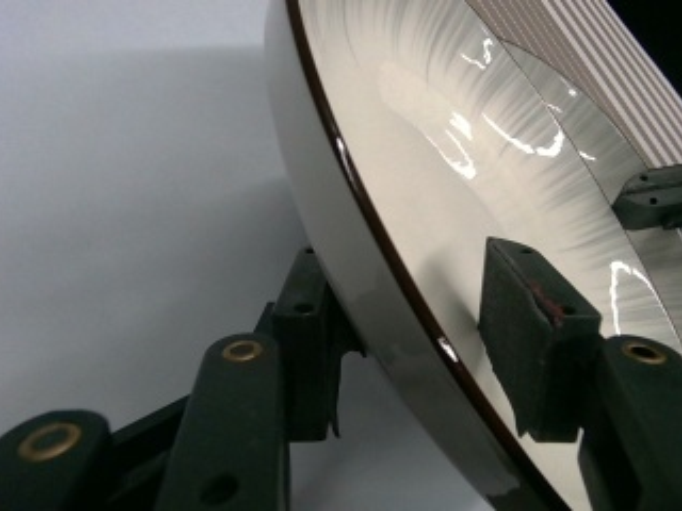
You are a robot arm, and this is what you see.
1. Need depth of the spot at pixel <1, 326> from the camera. [cm]
11.1
2. Checking: how far is the spot at pixel <13, 477> from my camera right now? [cm]
5.0
3. Can you tell me whether the spot at pixel <403, 309> or the spot at pixel <218, 113> is closer to the camera?
spot at pixel <403, 309>
